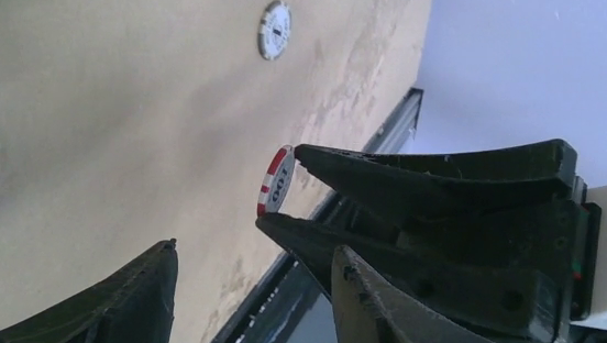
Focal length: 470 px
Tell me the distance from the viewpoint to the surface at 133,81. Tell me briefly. The surface at 133,81 appears at a camera distance of 0.22 m.
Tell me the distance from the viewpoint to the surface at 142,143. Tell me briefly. The surface at 142,143 appears at a camera distance of 0.24 m.
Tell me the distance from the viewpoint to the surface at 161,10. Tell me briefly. The surface at 161,10 appears at a camera distance of 0.22 m.
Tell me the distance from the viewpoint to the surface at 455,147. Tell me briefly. The surface at 455,147 appears at a camera distance of 0.85 m.
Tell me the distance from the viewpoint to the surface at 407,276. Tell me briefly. The surface at 407,276 appears at a camera distance of 0.19 m.
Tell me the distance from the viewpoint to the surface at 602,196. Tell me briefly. The surface at 602,196 appears at a camera distance of 0.20 m.
